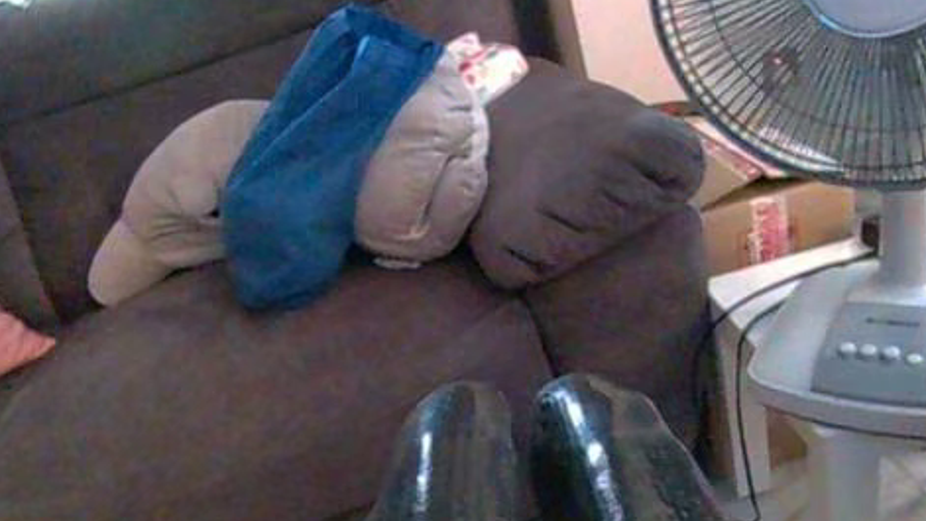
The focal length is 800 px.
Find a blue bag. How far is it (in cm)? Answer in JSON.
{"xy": [295, 181], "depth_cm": 94.2}
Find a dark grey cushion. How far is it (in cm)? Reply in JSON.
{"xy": [588, 164], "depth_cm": 86.9}
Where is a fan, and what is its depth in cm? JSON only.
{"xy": [889, 40], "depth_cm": 54.0}
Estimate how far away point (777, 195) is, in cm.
100.1
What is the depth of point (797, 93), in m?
0.605
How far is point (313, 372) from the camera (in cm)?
93.0
